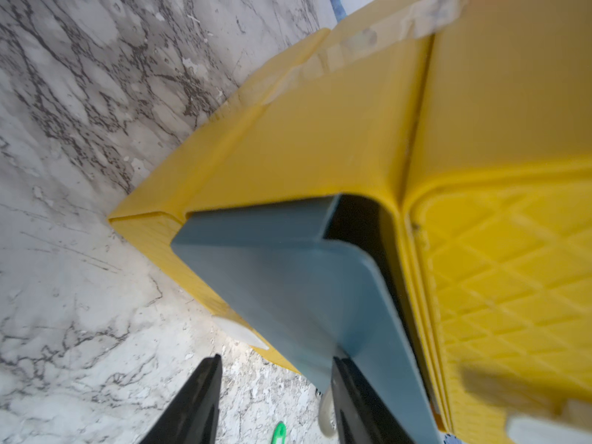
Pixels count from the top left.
<question>Please report the left/right offset of the yellow plastic drawer at column 514, row 204 from the gripper. (in centimeters)</question>
<answer>right by 3.9 cm</answer>
<question>vertical gripper-frame offset to the yellow plastic drawer at column 514, row 204 in centimeters?</question>
<answer>up by 7.3 cm</answer>
